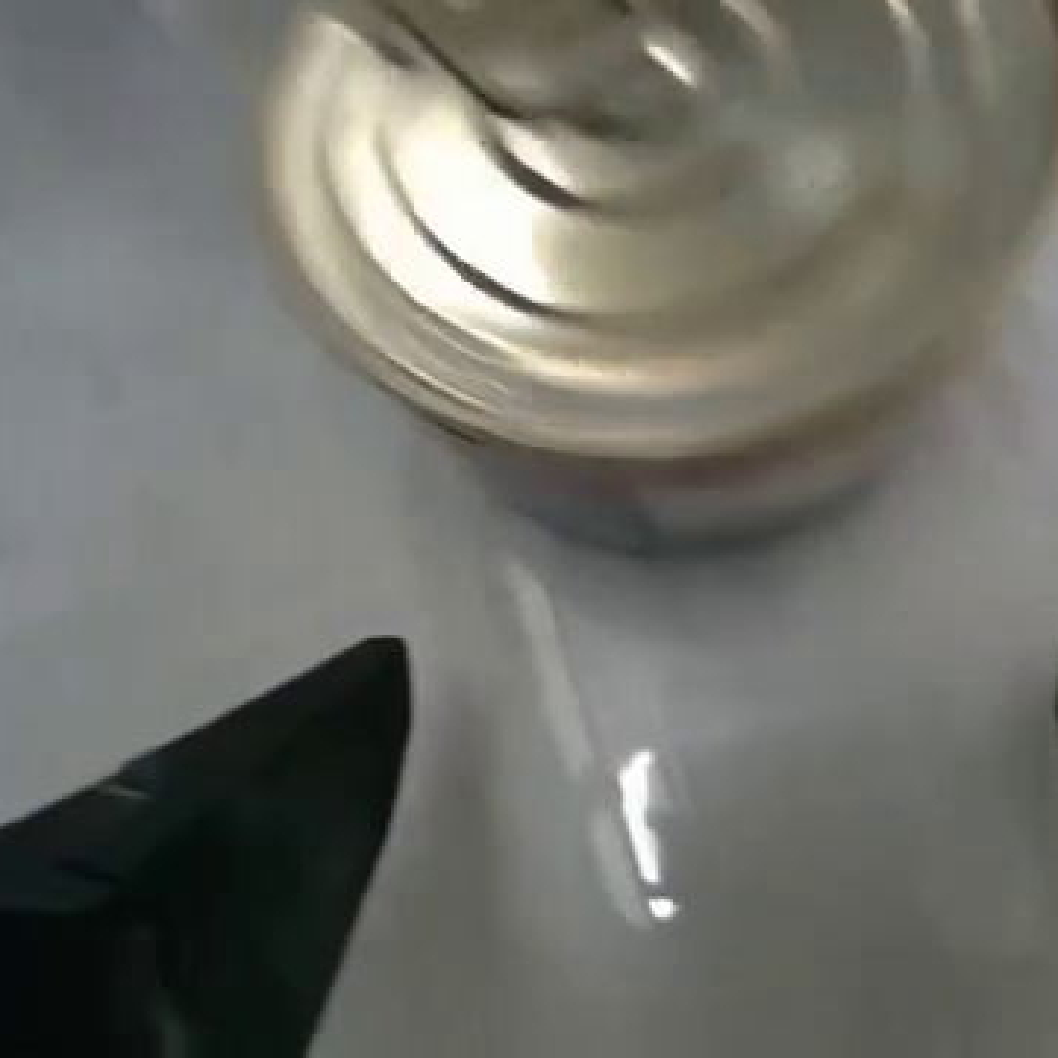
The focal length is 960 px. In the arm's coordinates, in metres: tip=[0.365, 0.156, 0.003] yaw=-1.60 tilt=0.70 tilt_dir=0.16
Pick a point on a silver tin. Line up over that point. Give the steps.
Silver tin: pixel (656, 221)
Where the gripper would land: (767, 701)
Offset right in the picture ~ -0.008 m
Offset up in the picture ~ 0.044 m
Picture right, in the arm's axes = (cos(yaw), sin(yaw)) = (cos(-1.60), sin(-1.60)) = (-0.029, -1.000)
Picture up, in the arm's axes = (-sin(yaw), cos(yaw)) = (1.000, -0.029)
Move = offset right * picture right + offset up * picture up = -0.008 * (-0.029, -1.000) + 0.044 * (1.000, -0.029) = (0.044, 0.007) m
Target = tip + move = (0.365, 0.156) + (0.044, 0.007) = (0.409, 0.163) m
Length of the move = sqrt(0.044**2 + 0.007**2) = 0.045 m
Lined up before the move (within 0.02 m)? 0.045 >= 0.02, so no
